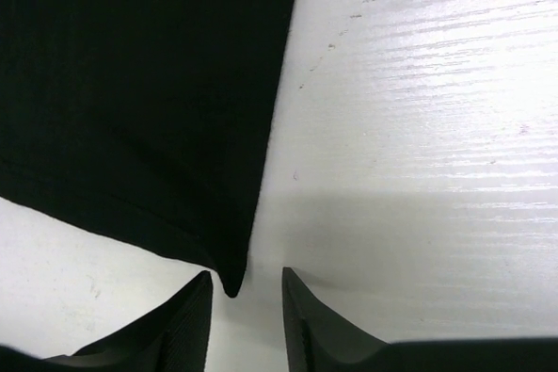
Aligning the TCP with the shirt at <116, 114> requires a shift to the left.
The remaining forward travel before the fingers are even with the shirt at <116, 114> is 71mm.
